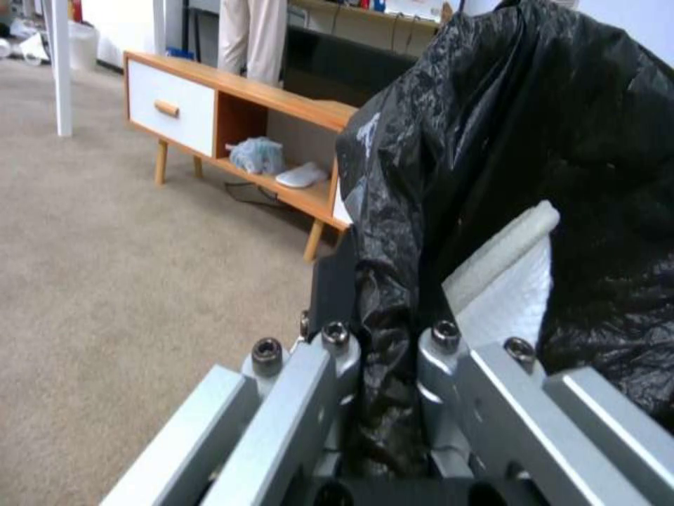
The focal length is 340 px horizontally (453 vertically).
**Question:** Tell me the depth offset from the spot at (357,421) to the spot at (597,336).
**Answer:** 84 mm.

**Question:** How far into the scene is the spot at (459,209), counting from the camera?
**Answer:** 156 mm.

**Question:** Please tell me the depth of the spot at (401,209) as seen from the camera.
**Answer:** 109 mm.

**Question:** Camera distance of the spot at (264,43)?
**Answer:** 1739 mm.

